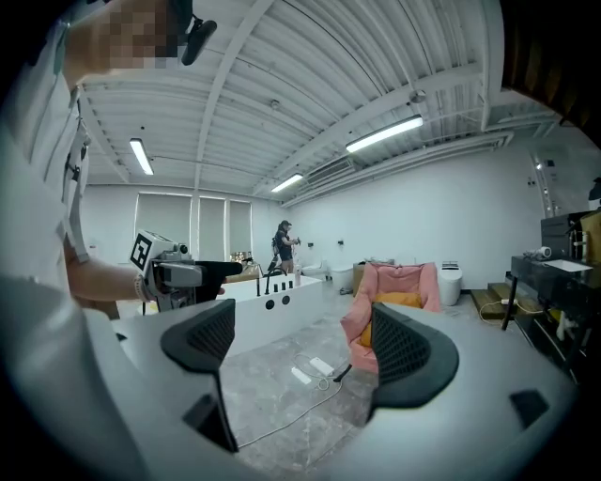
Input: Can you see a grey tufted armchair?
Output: no
Input: In terms of distance to the camera, which is greater: the point at (345, 255) or the point at (252, 227)?
Output: the point at (252, 227)
Input: Between the point at (316, 343) and the point at (278, 294), how far is it?
Output: 67 cm
